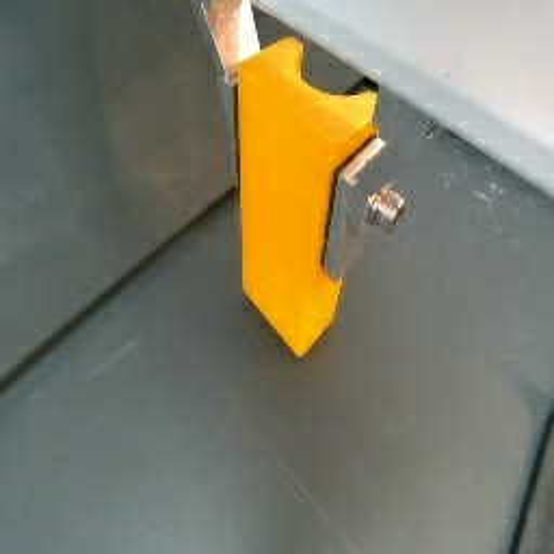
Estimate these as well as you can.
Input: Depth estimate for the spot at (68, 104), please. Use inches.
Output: 7.2 in
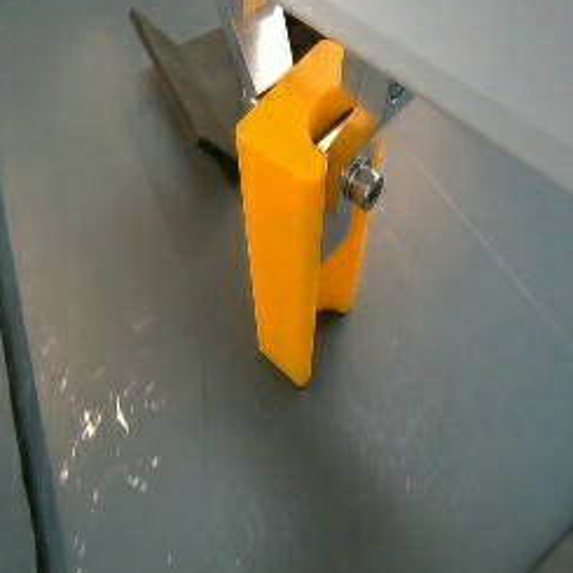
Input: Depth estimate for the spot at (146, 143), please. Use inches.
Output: 9.9 in
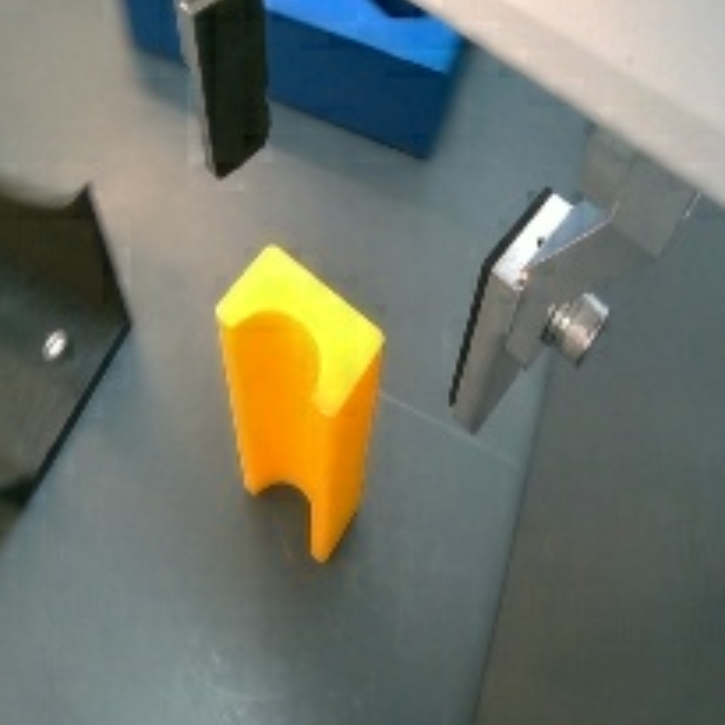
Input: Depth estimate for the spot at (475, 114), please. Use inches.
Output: 15.1 in
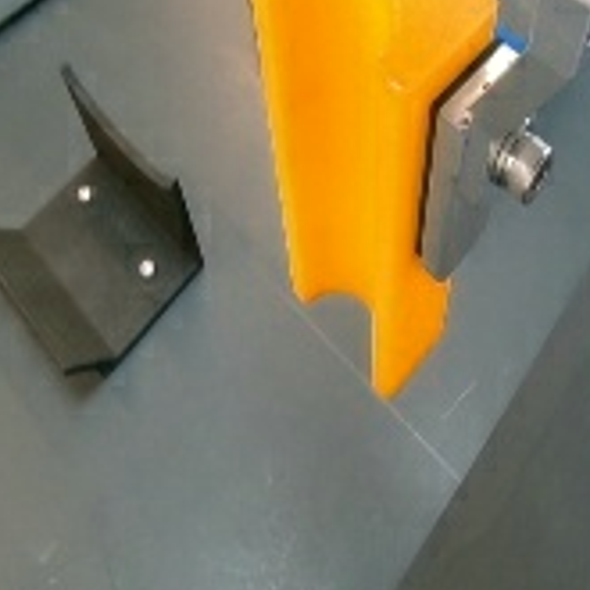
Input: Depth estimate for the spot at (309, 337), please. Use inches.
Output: 15.0 in
